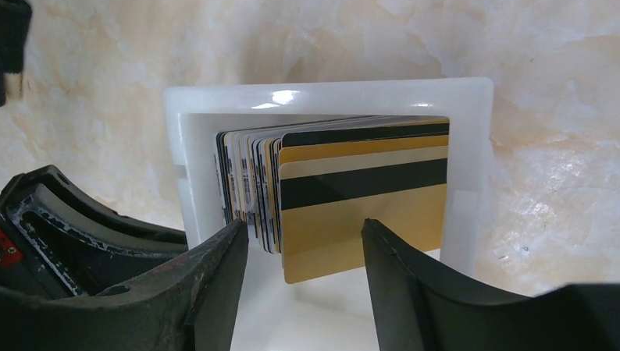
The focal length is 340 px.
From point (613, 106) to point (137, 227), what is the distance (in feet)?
0.759

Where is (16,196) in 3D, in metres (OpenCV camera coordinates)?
(-0.115, 0.008, 0.132)

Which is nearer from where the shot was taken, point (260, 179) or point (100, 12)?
point (260, 179)

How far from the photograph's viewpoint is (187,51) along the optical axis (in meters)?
0.221

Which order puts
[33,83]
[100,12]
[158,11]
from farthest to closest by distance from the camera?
[33,83] > [100,12] > [158,11]

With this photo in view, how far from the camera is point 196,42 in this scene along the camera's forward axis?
216mm

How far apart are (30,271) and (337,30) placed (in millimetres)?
172

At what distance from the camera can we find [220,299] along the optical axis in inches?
4.01

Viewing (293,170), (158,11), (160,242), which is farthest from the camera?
(158,11)

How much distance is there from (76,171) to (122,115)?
0.096 metres

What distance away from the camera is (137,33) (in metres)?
0.234

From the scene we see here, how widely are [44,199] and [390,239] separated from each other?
133 mm

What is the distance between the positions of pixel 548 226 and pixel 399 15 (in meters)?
0.125

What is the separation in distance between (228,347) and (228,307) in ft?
0.046

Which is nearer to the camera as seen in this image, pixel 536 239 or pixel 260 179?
pixel 260 179

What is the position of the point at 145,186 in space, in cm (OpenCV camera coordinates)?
(-13.5, 0.9, 27.8)

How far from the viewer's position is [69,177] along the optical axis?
322 millimetres

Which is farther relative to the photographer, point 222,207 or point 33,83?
point 33,83

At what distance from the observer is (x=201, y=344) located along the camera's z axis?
0.277 feet

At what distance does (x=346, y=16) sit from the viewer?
172 millimetres

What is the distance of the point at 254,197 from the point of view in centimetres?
14.2

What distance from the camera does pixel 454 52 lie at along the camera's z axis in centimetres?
15.6

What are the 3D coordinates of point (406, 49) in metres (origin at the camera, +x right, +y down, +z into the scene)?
(0.047, -0.062, 0.165)
